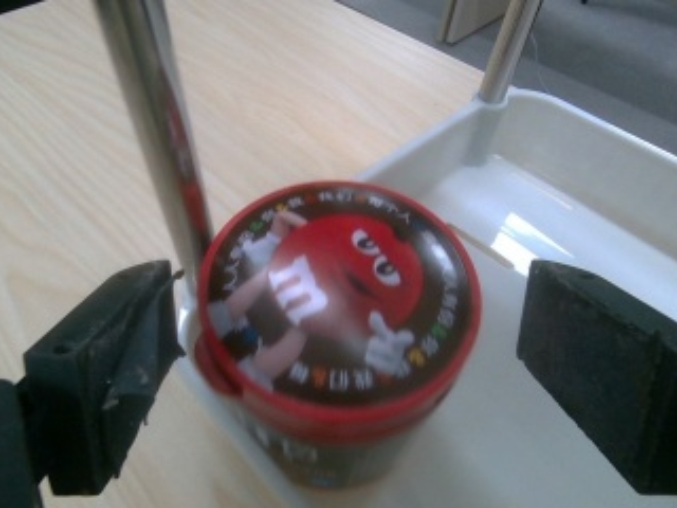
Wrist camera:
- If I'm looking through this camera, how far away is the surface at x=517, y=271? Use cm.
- 22cm
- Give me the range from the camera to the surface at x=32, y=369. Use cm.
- 6cm
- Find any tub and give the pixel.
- x=339, y=327
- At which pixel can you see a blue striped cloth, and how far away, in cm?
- blue striped cloth not visible
